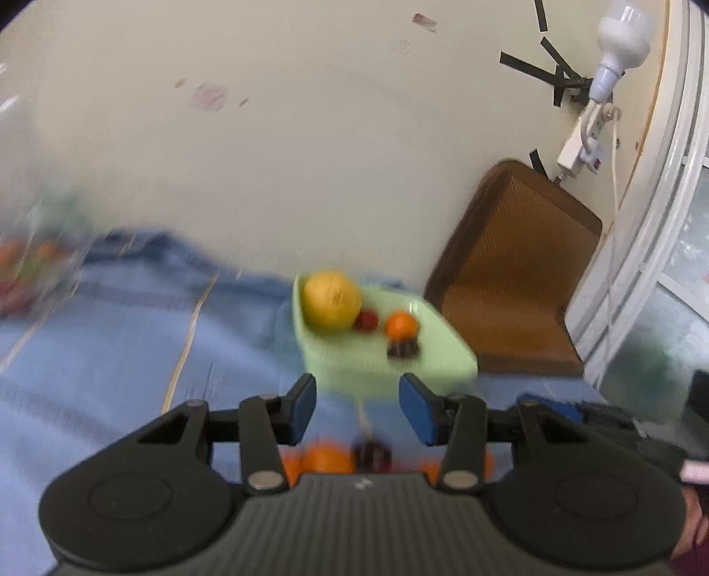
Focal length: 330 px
> Let me know the depth of the dark red fruit at column 372, row 454. Tell me briefly.
Somewhere near 20.7 centimetres.
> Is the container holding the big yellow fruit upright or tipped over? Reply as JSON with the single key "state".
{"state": "upright"}
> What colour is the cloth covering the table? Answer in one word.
blue
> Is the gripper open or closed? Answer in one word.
open
> For this image, determine the depth of the big yellow fruit at column 331, row 300. Tell me briefly.
About 33.2 centimetres from the camera.
> Taking 20 centimetres as the threshold, is the small red fruit at column 367, row 320 beyond it from the camera? Return a boolean.
true
